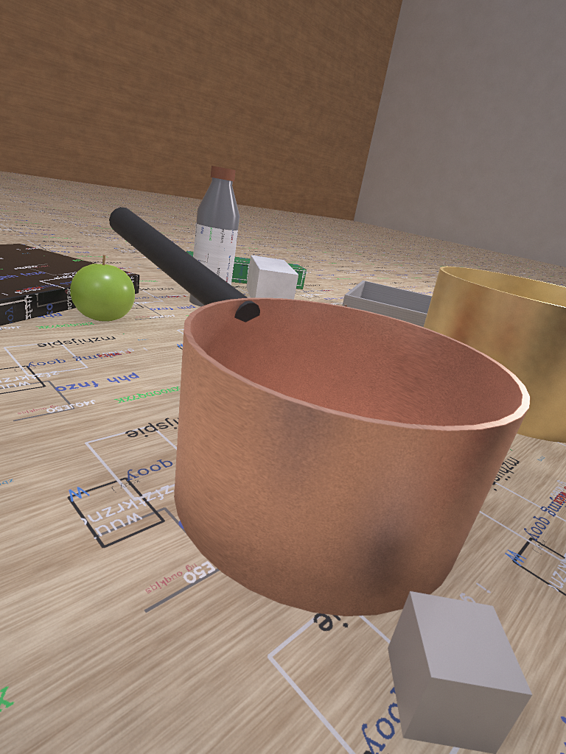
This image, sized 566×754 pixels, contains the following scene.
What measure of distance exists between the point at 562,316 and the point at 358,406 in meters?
0.181

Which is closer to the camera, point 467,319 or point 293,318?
point 293,318

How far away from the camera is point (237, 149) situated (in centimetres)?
322.5

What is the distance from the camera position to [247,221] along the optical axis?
6.767ft

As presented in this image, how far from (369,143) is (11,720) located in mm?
4748

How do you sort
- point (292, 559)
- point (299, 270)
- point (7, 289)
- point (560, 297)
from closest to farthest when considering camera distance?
point (292, 559)
point (7, 289)
point (560, 297)
point (299, 270)

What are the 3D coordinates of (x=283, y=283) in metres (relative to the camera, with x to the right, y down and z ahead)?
(0.001, -0.134, 0.632)

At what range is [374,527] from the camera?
0.167m

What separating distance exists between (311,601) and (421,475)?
7.5 centimetres

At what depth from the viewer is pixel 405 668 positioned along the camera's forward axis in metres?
0.156

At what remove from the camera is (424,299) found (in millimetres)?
731

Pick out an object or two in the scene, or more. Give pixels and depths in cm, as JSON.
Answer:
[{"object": "bottle", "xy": [217, 227], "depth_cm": 55.0}, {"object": "pot", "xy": [322, 470], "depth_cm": 15.8}]

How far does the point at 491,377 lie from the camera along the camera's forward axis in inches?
9.50

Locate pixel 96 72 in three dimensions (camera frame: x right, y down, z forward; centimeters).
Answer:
(-103.4, -168.7, 243.1)

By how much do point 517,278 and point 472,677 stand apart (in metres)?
0.489

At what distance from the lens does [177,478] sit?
22.5 centimetres

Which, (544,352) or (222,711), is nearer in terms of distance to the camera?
(222,711)

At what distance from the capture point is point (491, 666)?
0.143 meters
